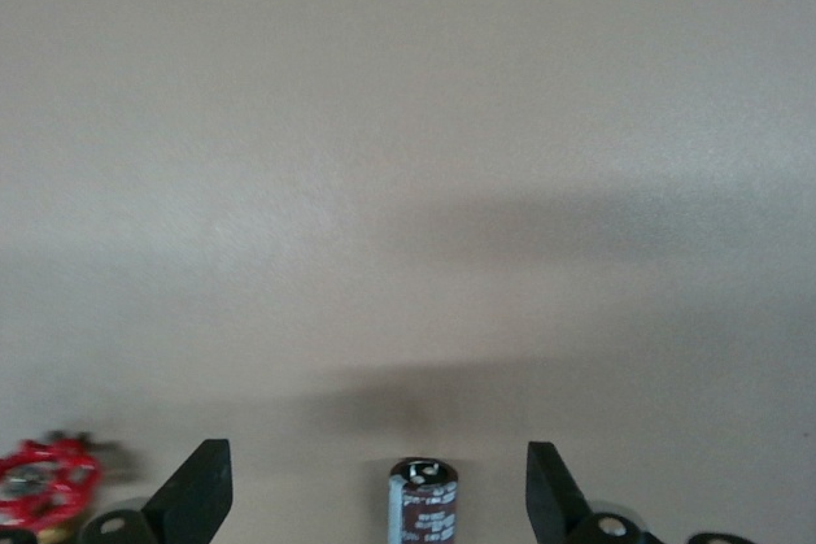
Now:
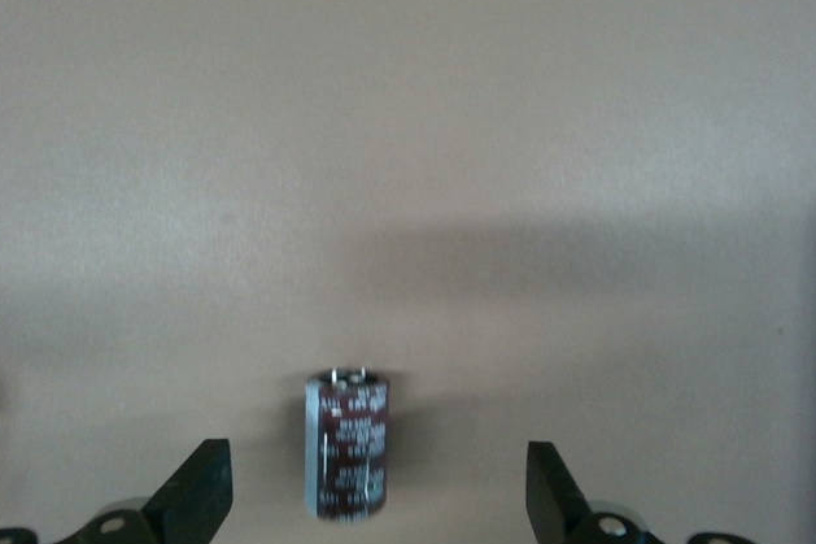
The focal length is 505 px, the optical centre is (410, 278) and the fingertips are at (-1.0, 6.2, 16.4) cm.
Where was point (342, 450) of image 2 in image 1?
[420, 536]
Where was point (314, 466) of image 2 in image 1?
out of view
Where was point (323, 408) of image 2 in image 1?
[405, 503]
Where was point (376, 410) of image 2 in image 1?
[448, 503]
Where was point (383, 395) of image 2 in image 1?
[453, 491]
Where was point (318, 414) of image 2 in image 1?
[401, 507]
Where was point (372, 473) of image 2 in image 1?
out of view
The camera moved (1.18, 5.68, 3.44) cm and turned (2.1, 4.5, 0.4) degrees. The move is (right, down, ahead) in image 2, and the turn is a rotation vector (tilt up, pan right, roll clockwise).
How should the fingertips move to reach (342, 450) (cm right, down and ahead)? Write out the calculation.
In image 1: (420, 536)
Lens distortion: small
Corrected for the turn = (420, 536) rotated by (-2.1, -4.5, -0.4) degrees = (382, 560)
Shift in y = 560 - 450 = 110 px
Pixels from centre = 560 - 278 = 282 px
Depth = (focal length × move down - pixels from centre × move ahead) / shift = (505 × 5.68 - 282 × 3.44) / 110 = (2868.4 - 970.08) / 110 = 1898.32 / 110 = 17.3 cm
Right of the camera = (x - centre x) × depth / focal length = (342 - 410) × 17.3 / 505 = -2.3 cm
Down from the camera = (y - centre y) × depth / focal length = (450 - 278) × 17.3 / 505 = 5.9 cm
Offset = (right, down, depth) - fingertips = (-2.3, 5.9, 17.3) - (-1.0, 6.2, 16.4) = (-1.3, -0.3, 0.9) cm
Is that point where the fingertips would close? maybe
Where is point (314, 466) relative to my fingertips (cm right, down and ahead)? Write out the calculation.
In image 1: out of view, so can't triangulate
Depth by eye ≈ 17.2 cm
Right of the camera = (x - centre x) × depth / focal length = (314 - 410) × 17.2 / 505 = -3.3 cm
Down from the camera = (y - centre y) × depth / focal length = (466 - 278) × 17.2 / 505 = 6.4 cm
Offset = (right, down, depth) - fingertips = (-3.3, 6.4, 17.2) - (-1.0, 6.2, 16.4) = (-2.3, 0.2, 0.8) cm
Is that point where the fingertips would close? maybe
